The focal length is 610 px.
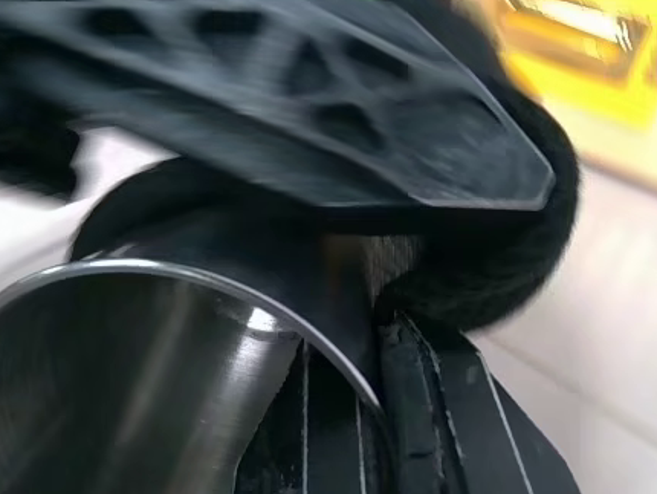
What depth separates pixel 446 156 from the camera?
0.241 ft

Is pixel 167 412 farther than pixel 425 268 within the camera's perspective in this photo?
Yes

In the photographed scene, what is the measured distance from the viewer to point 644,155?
318 mm

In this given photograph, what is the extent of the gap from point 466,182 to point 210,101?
0.104ft

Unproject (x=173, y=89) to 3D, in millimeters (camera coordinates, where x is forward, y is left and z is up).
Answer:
(69, 18, 18)

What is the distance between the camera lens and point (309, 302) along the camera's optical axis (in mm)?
68

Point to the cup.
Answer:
[129,424]

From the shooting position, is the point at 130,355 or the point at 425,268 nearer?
the point at 425,268

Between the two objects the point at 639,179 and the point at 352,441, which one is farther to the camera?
the point at 639,179

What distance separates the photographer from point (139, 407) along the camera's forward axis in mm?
113

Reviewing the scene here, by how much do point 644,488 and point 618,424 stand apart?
2.4 cm

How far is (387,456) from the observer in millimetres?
66

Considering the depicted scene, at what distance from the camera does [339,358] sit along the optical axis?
0.067 m

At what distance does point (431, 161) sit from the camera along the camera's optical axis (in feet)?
0.238

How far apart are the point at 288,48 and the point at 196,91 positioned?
0.040 feet

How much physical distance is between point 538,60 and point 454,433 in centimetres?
30.8

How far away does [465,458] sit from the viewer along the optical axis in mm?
61

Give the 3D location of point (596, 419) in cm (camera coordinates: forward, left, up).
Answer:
(21.0, -9.3, -6.0)
